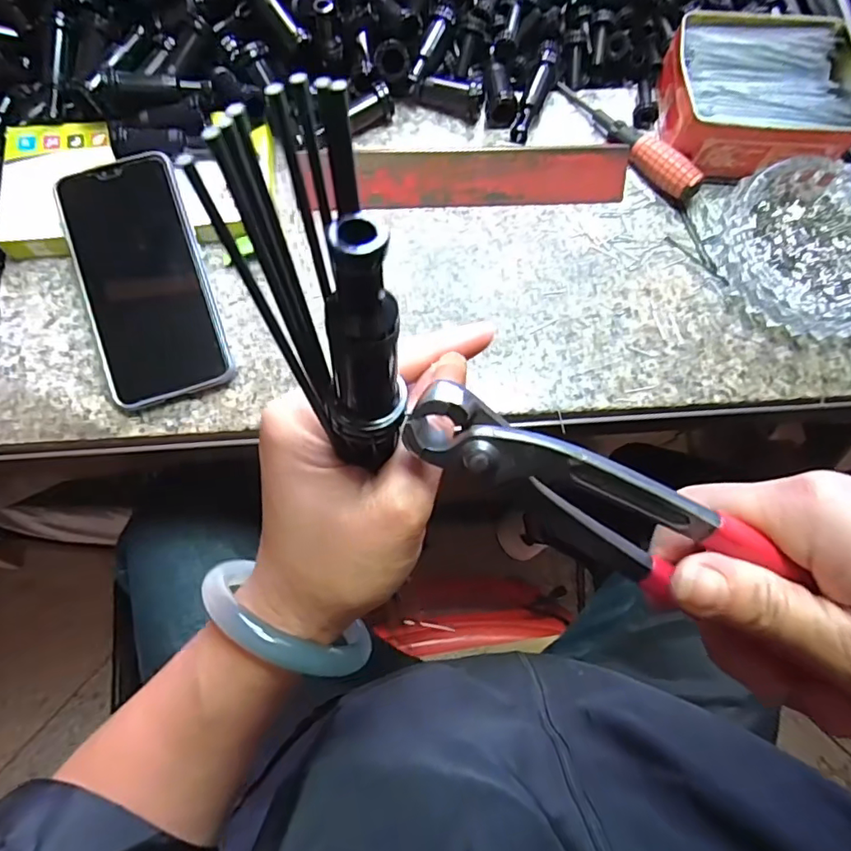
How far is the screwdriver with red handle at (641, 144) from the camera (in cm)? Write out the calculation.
Edges: (559, 82), (690, 199)
Real span ~ 12.7 cm
Apparent span = sqrt((690 - 559)**2 + (199 - 82)**2) = 176 px
Focal length ~ 540 px
Depth = focal length * real span / apparent span = 540 * 12.7 / 176 = 39.0 cm
